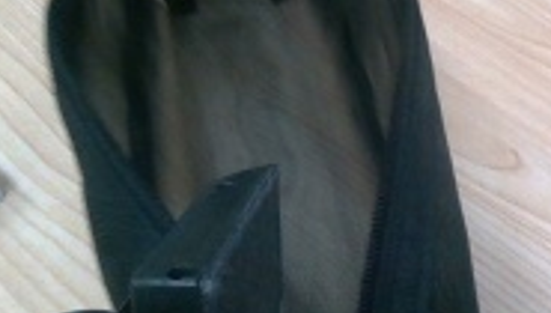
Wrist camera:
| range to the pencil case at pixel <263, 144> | 23.3 cm. |
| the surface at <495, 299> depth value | 19.1 cm. |
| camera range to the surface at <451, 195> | 14.1 cm. |
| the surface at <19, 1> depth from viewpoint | 28.9 cm. |
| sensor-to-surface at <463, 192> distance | 21.6 cm. |
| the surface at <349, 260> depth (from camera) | 20.4 cm. |
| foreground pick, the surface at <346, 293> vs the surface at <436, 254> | The surface at <436, 254>. |
